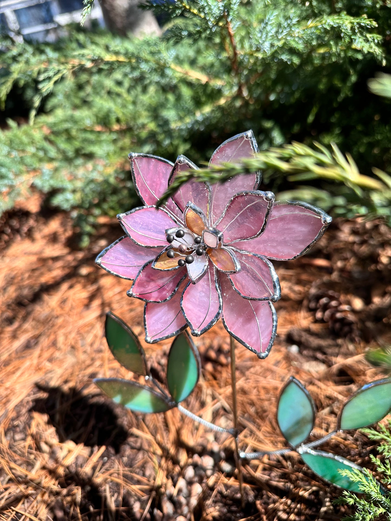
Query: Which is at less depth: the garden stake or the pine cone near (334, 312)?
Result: garden stake
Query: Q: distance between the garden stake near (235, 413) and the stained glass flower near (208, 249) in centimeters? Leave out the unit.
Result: 14.3
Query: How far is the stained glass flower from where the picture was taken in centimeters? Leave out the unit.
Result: 30.8
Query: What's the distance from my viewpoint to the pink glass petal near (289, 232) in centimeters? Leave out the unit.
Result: 29.2
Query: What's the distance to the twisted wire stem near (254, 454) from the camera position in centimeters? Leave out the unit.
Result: 36.8
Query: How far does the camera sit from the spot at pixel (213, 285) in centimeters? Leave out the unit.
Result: 30.9
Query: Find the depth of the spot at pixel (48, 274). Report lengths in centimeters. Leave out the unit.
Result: 63.1
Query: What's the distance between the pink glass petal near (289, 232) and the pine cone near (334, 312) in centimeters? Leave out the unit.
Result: 23.5
